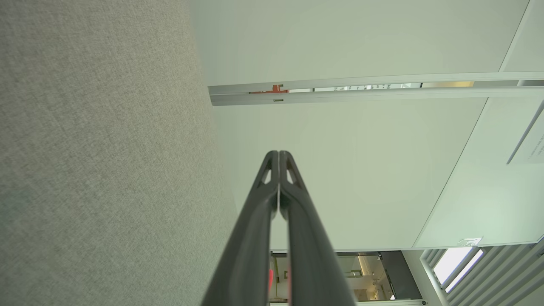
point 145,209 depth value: 205 mm
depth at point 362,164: 882 mm
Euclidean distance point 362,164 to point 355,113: 246 mm
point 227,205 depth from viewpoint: 458 mm
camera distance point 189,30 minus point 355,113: -440 mm
